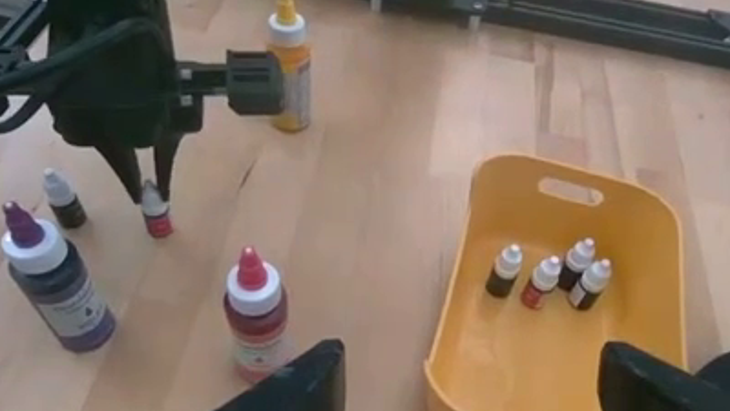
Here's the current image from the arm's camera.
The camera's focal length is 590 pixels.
> From the camera's view, to sweep the larger purple bottle @ (x=57, y=284) away from the gripper, do you sweep to the right?
no
> Splitting the image down the middle, would the left piece hold less or more of the larger purple bottle @ (x=57, y=284) than the right piece?
more
> If y coordinates were measured upward from the bottom edge of the photo, which of the red bottle @ (x=157, y=212) or the larger purple bottle @ (x=57, y=284) would have the smaller y?
the larger purple bottle
> Gripper's trailing side when heading for the red bottle @ (x=157, y=212), camera view: left or right?
right
